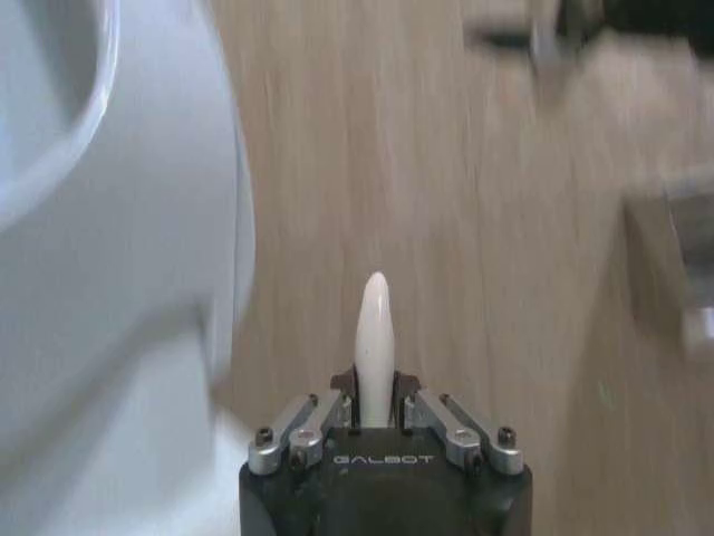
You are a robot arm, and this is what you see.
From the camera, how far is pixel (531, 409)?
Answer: around 467 millimetres
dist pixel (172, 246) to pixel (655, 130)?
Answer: around 511 millimetres
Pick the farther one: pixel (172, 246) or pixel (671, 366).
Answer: pixel (671, 366)
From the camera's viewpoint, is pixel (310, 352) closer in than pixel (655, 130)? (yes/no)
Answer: no
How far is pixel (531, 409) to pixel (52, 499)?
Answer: around 477 millimetres
